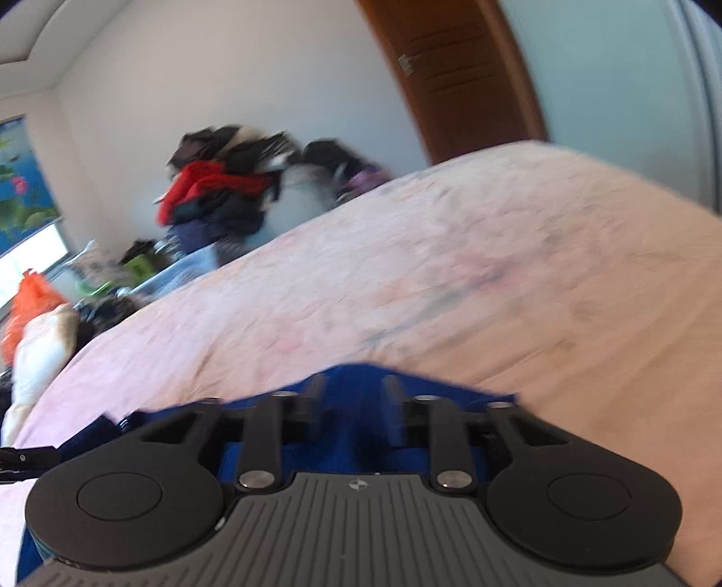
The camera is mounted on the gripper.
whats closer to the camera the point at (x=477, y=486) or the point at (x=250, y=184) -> The point at (x=477, y=486)
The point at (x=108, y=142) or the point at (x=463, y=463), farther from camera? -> The point at (x=108, y=142)
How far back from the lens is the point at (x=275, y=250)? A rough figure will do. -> ~561 mm
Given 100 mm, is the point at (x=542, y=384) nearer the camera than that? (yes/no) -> No
